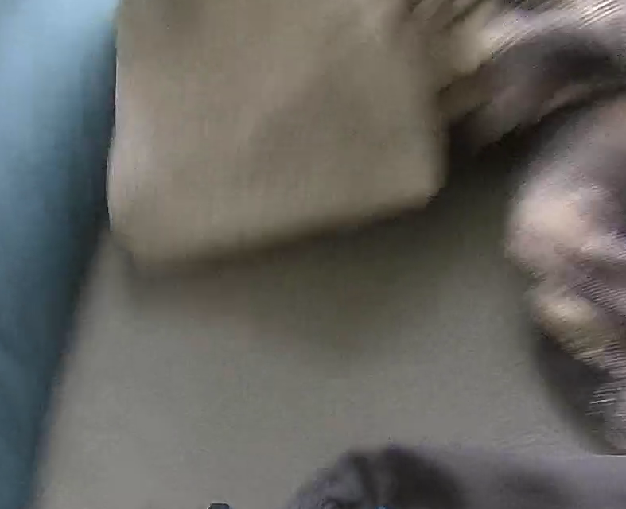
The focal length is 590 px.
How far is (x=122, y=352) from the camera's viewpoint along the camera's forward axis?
314 millimetres

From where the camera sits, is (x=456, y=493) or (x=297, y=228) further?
(x=297, y=228)

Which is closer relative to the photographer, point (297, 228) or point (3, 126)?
point (297, 228)

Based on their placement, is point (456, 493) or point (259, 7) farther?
point (259, 7)

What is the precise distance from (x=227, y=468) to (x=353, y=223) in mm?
117

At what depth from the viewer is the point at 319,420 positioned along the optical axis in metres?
0.218

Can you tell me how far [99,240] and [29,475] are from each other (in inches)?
6.06

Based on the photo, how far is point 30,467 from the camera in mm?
312

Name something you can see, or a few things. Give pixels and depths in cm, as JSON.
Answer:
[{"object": "folded beige cloth", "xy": [265, 95], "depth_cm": 23.0}]

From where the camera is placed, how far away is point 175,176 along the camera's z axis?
274mm

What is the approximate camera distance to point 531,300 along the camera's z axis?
187 mm

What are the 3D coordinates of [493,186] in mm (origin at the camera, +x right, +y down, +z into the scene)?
(66, -27, 212)

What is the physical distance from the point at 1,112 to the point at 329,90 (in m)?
0.235

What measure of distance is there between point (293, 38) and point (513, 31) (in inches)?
3.14

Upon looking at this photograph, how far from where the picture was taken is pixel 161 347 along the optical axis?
0.965ft

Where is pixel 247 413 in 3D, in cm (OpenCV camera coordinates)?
(-2.8, 6.6, 24.1)

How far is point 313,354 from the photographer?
0.764 feet

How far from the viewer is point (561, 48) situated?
7.09 inches
